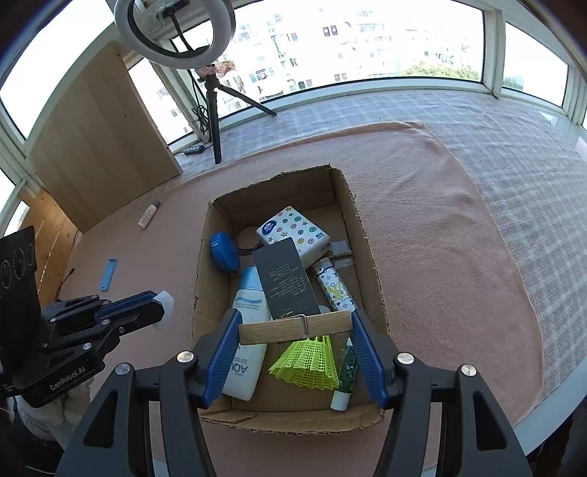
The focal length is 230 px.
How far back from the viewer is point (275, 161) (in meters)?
0.374

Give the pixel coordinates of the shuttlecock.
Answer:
[308,363]

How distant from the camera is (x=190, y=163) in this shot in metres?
0.479

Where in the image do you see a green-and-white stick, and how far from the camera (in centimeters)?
(345, 374), 17.6 centimeters

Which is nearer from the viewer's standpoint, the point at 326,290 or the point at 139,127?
the point at 326,290

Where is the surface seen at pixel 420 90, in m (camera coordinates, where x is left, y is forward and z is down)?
(-0.334, 0.410, -0.436)

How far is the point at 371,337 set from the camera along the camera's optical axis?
8.9 centimetres

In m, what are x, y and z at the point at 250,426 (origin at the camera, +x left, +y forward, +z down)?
(0.036, 0.141, 0.138)

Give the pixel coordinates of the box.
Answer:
(367, 235)

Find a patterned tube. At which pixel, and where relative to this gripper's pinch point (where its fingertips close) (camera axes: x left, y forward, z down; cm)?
[336,284], offset (-4.1, 9.7, -0.7)

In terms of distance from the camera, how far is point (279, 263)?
9.07 inches

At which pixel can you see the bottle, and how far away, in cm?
(247,312), 21.8 cm

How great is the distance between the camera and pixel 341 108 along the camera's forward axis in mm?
427

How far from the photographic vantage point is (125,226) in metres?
0.445

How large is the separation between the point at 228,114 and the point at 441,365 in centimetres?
68.2

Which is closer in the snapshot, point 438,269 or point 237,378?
point 237,378

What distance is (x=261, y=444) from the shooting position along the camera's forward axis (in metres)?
0.178

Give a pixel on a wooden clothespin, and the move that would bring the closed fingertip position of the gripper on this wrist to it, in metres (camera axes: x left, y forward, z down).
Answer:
(293, 328), offset (0.002, -0.015, 0.002)

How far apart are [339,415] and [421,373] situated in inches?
5.51

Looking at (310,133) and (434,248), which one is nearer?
(434,248)

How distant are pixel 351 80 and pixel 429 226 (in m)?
0.463

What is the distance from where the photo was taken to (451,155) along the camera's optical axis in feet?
0.906

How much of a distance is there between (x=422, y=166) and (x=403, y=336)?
0.819 feet
